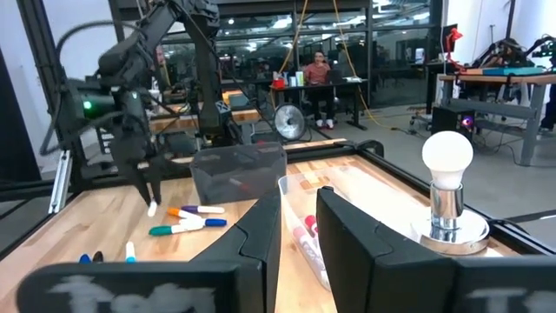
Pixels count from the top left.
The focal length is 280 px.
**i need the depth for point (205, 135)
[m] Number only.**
0.703

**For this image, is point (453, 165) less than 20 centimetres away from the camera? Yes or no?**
No

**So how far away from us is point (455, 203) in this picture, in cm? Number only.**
37.2

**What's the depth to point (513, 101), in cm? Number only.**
291.7

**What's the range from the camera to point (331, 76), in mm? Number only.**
3683

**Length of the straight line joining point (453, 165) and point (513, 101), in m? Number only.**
3.458

